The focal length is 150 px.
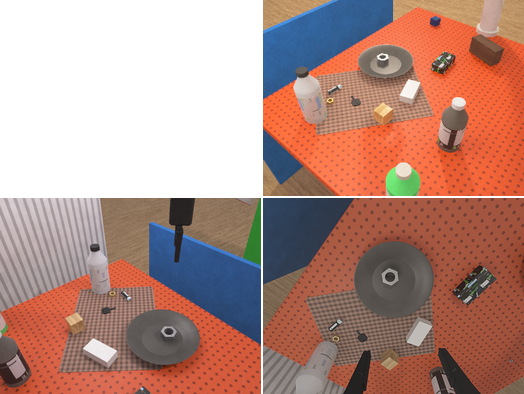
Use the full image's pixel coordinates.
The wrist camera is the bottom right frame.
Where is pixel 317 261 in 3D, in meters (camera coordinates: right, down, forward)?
(-0.189, -0.086, 0.369)

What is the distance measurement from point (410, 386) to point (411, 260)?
474 millimetres

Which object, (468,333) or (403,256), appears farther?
(468,333)

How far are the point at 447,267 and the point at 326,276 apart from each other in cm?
31.3

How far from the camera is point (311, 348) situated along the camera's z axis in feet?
1.570

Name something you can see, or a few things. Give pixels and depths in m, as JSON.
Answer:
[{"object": "bolt", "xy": [476, 292], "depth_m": 0.377}, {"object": "key", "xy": [361, 337], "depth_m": 0.459}, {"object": "box", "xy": [473, 281], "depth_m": 0.369}, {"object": "battery", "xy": [335, 324], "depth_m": 0.426}, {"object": "plate", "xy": [403, 290], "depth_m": 0.399}, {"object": "nut", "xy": [388, 280], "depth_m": 0.372}]

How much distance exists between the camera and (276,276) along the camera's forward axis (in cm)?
69.3

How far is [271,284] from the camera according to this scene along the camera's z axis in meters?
1.097

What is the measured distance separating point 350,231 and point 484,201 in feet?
0.997

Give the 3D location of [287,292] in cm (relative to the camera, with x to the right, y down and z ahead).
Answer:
(-80.4, -2.6, 112.5)

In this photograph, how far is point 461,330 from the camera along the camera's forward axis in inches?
18.18

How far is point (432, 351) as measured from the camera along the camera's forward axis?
0.491 m

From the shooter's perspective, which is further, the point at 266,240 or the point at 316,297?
the point at 266,240

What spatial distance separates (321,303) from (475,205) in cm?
44.7

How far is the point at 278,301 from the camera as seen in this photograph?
1.152 metres

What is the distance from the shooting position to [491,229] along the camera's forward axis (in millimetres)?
347

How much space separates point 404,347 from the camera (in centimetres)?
48.3
